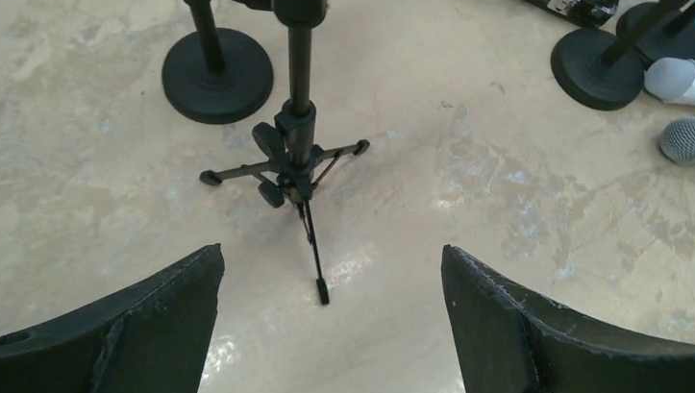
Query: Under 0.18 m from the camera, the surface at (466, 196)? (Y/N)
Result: N
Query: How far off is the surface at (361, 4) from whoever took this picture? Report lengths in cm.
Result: 48.1 cm
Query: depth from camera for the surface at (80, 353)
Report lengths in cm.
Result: 7.0 cm
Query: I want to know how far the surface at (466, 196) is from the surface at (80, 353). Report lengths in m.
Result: 0.378 m
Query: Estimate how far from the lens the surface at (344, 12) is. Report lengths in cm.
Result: 47.4 cm
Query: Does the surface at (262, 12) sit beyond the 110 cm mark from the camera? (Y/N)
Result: N
